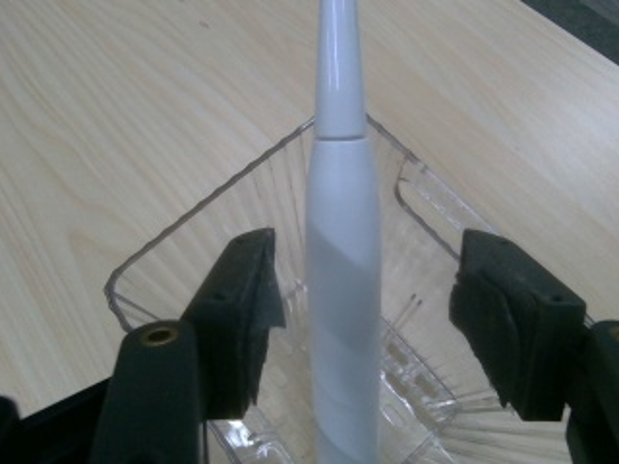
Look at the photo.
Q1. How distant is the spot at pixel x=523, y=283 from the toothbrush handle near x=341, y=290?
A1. 5.3 centimeters

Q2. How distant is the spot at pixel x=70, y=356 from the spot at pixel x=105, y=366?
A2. 1.9 centimeters

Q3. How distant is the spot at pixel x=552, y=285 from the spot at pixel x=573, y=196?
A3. 20.6 centimeters

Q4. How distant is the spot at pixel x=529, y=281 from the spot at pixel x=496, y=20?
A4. 29.9 centimeters

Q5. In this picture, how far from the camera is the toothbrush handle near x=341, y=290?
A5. 11.9 centimeters

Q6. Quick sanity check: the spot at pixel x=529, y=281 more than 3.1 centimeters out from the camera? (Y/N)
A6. Y

